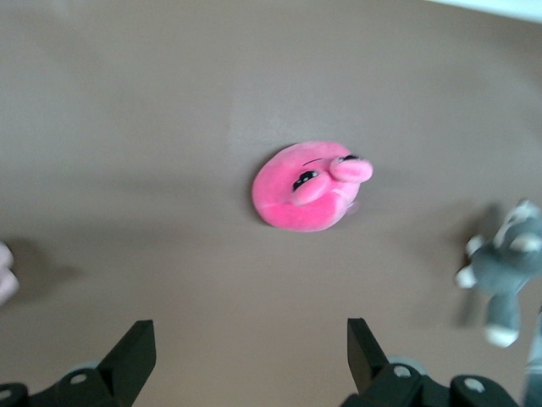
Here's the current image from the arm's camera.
in gripper frame, up/down to the toy at (x=306, y=188)? [cm] Positive means down. -> -4.8
Relative to the hand, does the toy at (x=306, y=188) fall on the left or right? -> right
Along the approach direction, how far is the toy at (x=306, y=188) past the fingertips? [cm] -> 30.0
